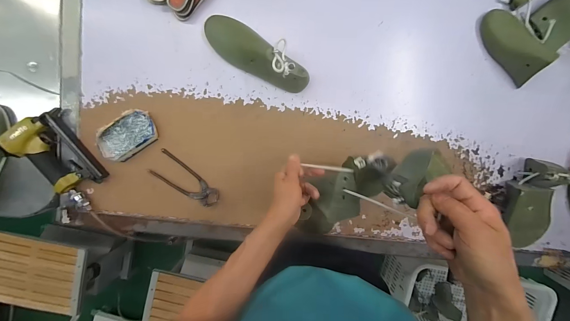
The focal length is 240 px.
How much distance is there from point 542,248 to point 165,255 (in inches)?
63.18

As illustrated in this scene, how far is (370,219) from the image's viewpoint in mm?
578

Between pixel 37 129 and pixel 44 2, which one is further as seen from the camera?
pixel 44 2

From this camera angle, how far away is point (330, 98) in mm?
555

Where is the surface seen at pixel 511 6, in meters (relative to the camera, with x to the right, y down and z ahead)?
(0.491, -0.333, 0.526)

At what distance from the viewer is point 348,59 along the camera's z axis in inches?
21.82

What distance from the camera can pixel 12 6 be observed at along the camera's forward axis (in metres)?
0.642

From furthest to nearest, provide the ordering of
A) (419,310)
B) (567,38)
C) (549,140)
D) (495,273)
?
1. (419,310)
2. (549,140)
3. (567,38)
4. (495,273)

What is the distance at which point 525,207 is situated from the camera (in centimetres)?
50.4

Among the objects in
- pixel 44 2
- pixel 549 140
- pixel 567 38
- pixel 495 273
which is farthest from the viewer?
pixel 44 2

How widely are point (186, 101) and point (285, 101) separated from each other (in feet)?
0.742

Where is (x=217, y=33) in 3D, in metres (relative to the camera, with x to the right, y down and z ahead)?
(-0.145, -0.274, 0.523)

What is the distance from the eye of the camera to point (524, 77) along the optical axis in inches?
20.61

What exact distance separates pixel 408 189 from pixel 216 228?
0.468 m

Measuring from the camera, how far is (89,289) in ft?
3.532

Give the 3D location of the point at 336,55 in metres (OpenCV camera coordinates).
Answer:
(0.119, -0.242, 0.557)

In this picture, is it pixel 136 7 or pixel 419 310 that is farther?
pixel 419 310

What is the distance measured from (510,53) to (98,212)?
988mm

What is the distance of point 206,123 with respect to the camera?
564 mm

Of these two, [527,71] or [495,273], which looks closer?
[495,273]

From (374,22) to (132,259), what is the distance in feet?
4.915

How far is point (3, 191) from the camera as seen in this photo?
585 millimetres

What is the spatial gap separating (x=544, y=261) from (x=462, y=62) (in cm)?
50.9
